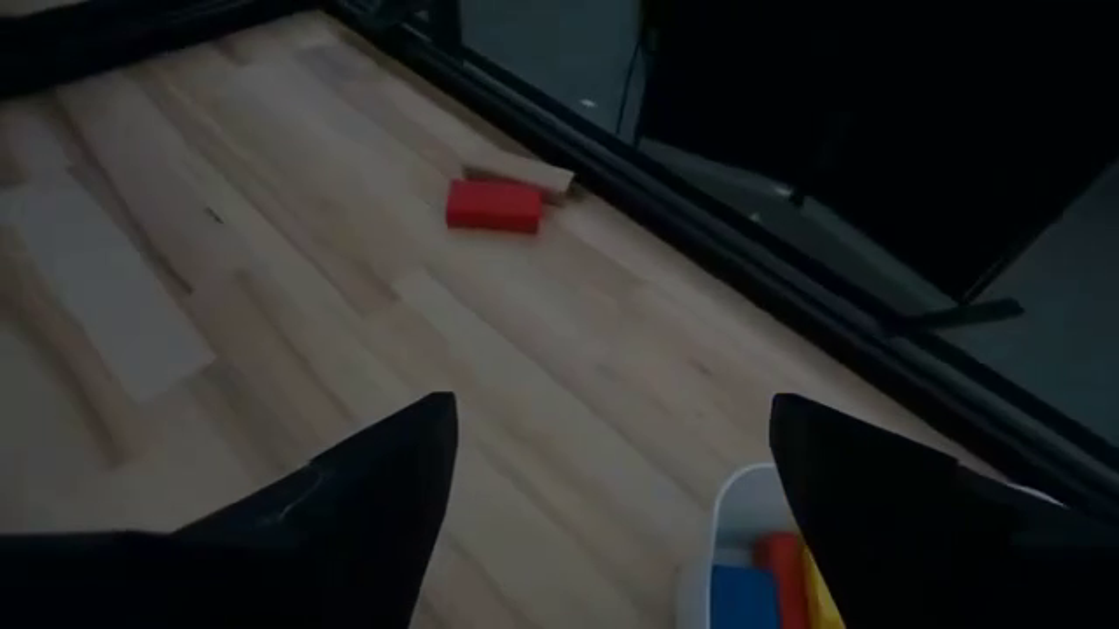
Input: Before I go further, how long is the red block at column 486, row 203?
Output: 6.0 cm
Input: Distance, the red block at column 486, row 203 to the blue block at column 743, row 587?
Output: 26.4 cm
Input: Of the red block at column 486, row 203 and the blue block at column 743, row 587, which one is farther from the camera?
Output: the red block
